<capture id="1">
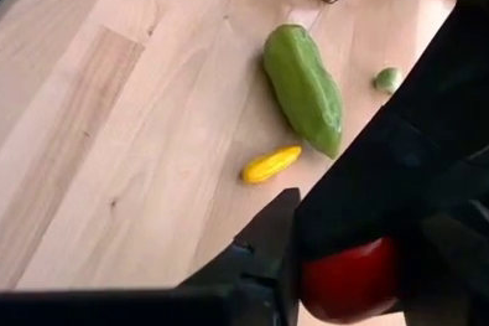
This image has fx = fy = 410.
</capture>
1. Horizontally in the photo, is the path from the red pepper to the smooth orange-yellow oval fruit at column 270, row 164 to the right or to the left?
left
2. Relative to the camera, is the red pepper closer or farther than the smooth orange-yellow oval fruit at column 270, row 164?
closer
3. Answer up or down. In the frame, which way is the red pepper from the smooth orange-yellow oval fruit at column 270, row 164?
down
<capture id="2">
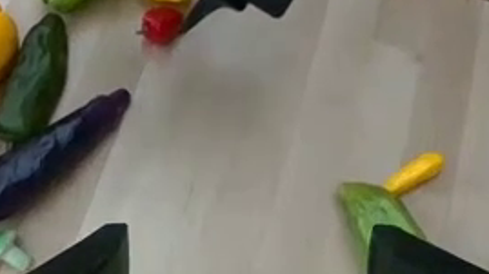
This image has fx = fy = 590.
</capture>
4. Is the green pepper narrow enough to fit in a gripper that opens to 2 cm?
no
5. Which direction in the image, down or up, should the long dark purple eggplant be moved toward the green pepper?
up
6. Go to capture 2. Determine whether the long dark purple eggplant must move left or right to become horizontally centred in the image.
right
